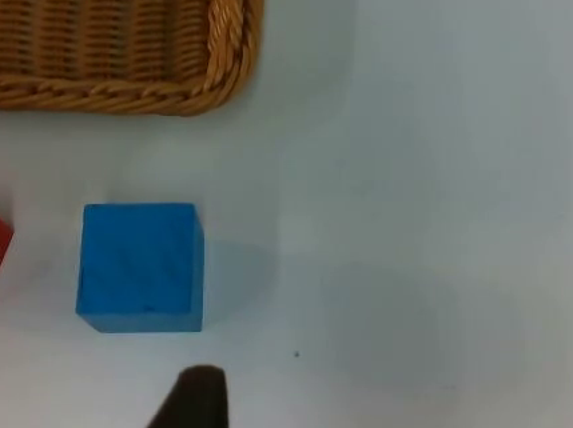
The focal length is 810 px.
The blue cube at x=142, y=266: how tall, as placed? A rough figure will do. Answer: About 5 centimeters.
